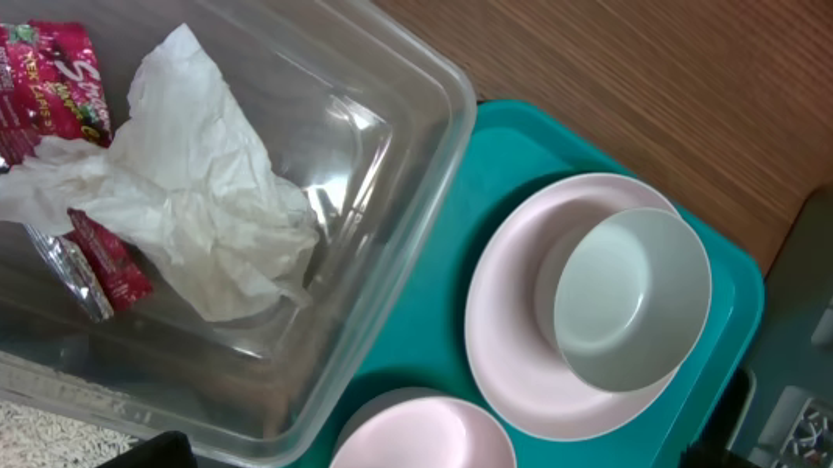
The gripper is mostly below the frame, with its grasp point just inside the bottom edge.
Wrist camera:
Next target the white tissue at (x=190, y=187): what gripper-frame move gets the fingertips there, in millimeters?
left: 120; up: 6; forward: 168

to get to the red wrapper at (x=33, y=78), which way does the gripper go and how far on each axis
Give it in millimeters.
left: 181; up: 56; forward: 169

